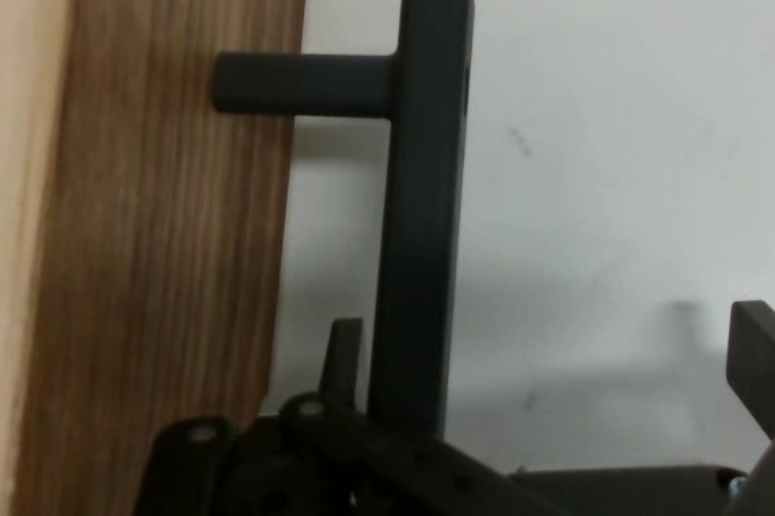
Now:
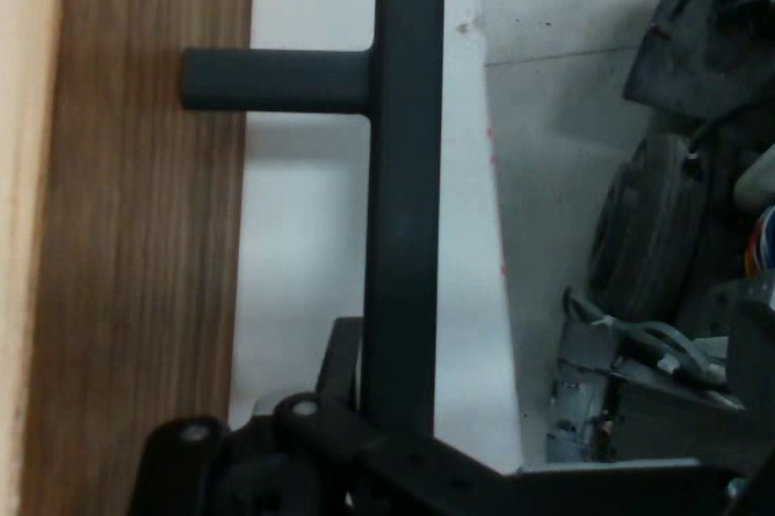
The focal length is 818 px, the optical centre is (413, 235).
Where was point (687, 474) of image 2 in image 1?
on the gripper
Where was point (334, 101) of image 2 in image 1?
moved
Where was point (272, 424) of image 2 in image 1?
on the gripper
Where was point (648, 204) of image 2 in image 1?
out of view
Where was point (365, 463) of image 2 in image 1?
on the gripper
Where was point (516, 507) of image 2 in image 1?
on the gripper
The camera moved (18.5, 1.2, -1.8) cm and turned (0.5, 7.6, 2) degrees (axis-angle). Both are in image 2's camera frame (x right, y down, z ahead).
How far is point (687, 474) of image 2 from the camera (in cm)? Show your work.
Same point in image 1: it moves with the camera, so can't triangulate
Depth by eye ≈ 11.4 cm
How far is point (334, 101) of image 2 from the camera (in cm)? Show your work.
Same point in image 1: it moved, so can't triangulate
Depth by eye ≈ 16.5 cm
